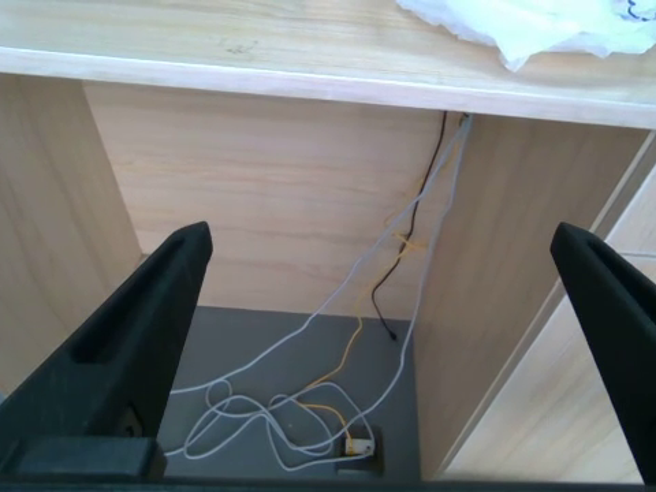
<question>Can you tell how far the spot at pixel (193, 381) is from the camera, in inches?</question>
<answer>49.1</answer>
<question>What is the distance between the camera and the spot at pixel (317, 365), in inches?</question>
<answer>50.1</answer>
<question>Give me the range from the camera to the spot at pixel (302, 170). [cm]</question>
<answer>101.6</answer>
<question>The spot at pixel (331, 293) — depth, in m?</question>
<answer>1.309</answer>
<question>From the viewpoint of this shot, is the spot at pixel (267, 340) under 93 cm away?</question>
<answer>nope</answer>
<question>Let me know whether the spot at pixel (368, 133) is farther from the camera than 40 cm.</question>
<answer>yep</answer>
